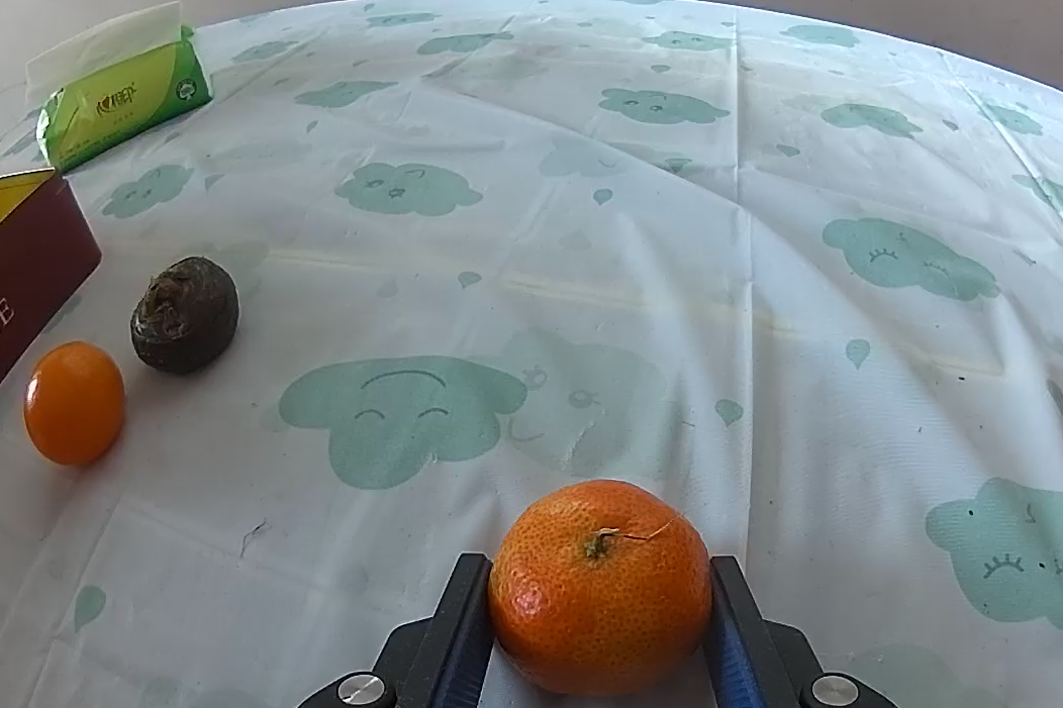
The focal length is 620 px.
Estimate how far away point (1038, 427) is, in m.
0.154
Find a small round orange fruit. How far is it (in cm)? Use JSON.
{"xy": [599, 581], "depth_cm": 9.8}
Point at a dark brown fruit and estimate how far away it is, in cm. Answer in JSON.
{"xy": [184, 321], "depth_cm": 16.0}
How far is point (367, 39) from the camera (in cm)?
39.8
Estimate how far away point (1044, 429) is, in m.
0.153
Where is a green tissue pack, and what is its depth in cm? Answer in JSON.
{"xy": [127, 75], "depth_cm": 28.9}
